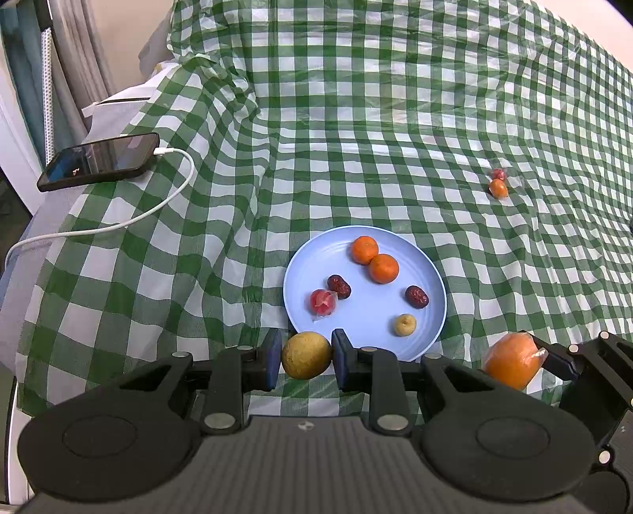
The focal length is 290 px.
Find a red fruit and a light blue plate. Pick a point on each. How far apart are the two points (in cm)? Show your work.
Red fruit: at (321, 299), depth: about 32.8 cm
Light blue plate: at (366, 316), depth: about 34.3 cm
Offset in the image plane: about 5.9 cm
Depth offset = 34.3 - 32.8 = 1.5 cm
Total distance = sqrt(offset in the image plane^2 + depth offset^2) = sqrt(5.9^2 + 1.5^2) = 6.1 cm
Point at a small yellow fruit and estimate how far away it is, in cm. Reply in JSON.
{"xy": [405, 322], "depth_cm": 32.0}
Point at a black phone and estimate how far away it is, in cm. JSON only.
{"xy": [122, 157], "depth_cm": 26.2}
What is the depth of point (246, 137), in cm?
51.3
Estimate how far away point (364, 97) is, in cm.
56.1
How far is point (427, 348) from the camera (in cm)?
29.5
